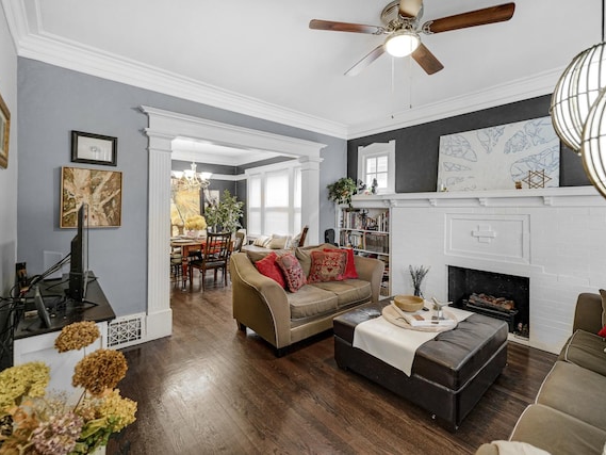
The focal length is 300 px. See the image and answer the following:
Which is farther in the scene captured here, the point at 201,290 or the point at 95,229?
the point at 201,290

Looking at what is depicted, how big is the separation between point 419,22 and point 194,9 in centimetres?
159

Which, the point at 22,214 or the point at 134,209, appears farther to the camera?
the point at 134,209

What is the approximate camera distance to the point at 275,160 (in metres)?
6.75

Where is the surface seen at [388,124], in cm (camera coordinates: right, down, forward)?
(128, -154, 441)

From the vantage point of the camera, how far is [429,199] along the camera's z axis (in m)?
3.75

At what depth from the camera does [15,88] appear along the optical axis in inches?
96.8

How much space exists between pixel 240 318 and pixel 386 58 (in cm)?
300

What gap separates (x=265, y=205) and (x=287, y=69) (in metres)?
4.32

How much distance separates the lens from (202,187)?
719cm

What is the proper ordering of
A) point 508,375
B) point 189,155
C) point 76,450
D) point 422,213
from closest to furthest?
point 76,450 < point 508,375 < point 422,213 < point 189,155

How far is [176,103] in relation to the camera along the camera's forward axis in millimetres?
3305

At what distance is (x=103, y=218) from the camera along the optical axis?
9.56 ft

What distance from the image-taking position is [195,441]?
181 centimetres

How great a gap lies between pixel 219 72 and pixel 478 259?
3.47m

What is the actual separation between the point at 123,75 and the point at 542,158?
4.27m

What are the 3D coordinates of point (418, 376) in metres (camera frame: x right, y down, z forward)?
(0.77, 0.99, 1.95)

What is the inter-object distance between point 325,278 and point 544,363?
2.28 metres

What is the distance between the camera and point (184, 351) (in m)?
2.96

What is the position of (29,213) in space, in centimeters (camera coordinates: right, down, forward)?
(-227, -12, 262)

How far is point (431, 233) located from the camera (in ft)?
12.4

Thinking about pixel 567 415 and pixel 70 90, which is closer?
pixel 567 415

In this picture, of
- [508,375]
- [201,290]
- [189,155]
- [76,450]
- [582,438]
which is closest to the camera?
[76,450]
